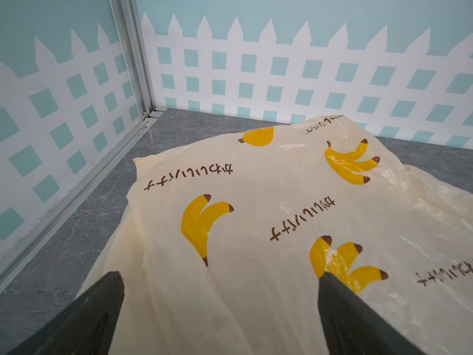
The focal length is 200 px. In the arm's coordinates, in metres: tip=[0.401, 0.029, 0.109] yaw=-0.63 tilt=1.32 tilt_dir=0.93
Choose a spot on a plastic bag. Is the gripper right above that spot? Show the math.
Plastic bag: at (257, 210)
Where the gripper would land: (215, 310)
Offset right in the image ≈ 0.036 m
Offset up in the image ≈ 0.070 m
Image right, in the arm's axes = (cos(yaw), sin(yaw)) = (cos(-0.63), sin(-0.63)) = (0.808, -0.589)
Image up, in the arm's axes = (-sin(yaw), cos(yaw)) = (0.589, 0.808)
Move = offset right * image right + offset up * image up = 0.036 * (0.808, -0.589) + 0.070 * (0.589, 0.808) = (0.070, 0.035) m
Goal = tip + move = (0.401, 0.029) + (0.070, 0.035) = (0.471, 0.064) m
Distance to move = sqrt(0.070^2 + 0.035^2) = 0.078 m
Lined up (within 0.02 m)? 0.078 >= 0.02, so no
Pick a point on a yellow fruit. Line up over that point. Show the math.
Yellow fruit: at (259, 137)
Where the gripper would land: (215, 310)
Offset right in the image ≈ 0.050 m
Offset up in the image ≈ 0.154 m
Image right, in the arm's axes = (cos(yaw), sin(yaw)) = (cos(-0.63), sin(-0.63)) = (0.808, -0.589)
Image up, in the arm's axes = (-sin(yaw), cos(yaw)) = (0.589, 0.808)
Move = offset right * image right + offset up * image up = 0.050 * (0.808, -0.589) + 0.154 * (0.589, 0.808) = (0.131, 0.095) m
Goal = tip + move = (0.401, 0.029) + (0.131, 0.095) = (0.532, 0.124) m
Distance to move = sqrt(0.131^2 + 0.095^2) = 0.162 m
Lined up before the move (within 0.02 m)? 0.162 >= 0.02, so no
